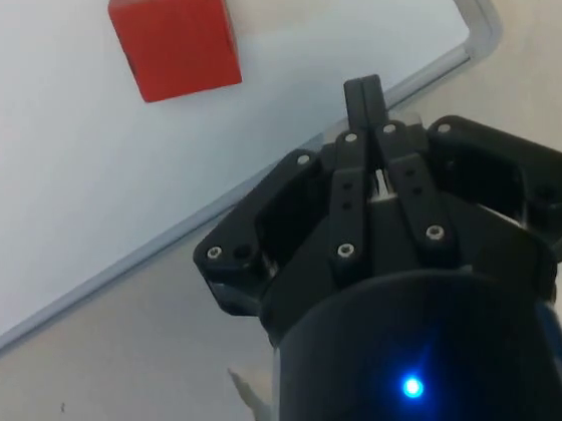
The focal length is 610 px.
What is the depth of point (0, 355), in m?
0.48
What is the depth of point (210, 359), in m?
0.52
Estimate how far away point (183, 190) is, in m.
0.40
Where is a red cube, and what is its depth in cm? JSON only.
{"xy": [175, 24], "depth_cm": 27.3}
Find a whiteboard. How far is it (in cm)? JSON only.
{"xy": [63, 212], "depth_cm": 39.6}
